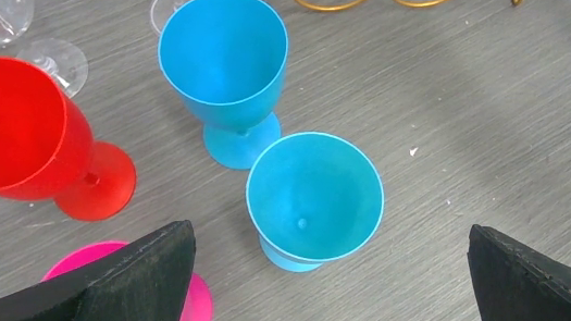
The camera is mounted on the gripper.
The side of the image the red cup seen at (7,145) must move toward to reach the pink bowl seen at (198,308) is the right.
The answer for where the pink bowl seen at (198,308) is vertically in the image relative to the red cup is down.
